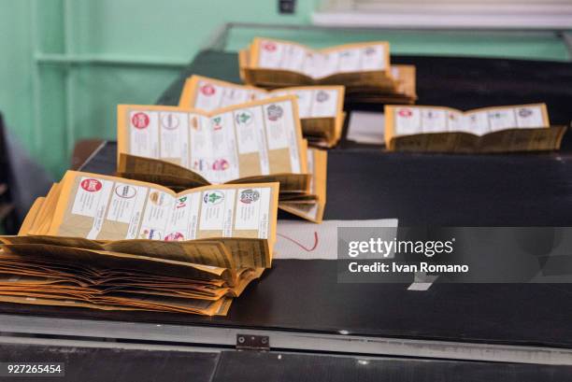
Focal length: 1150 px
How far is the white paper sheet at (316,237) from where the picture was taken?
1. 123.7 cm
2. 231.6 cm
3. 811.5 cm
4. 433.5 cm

2

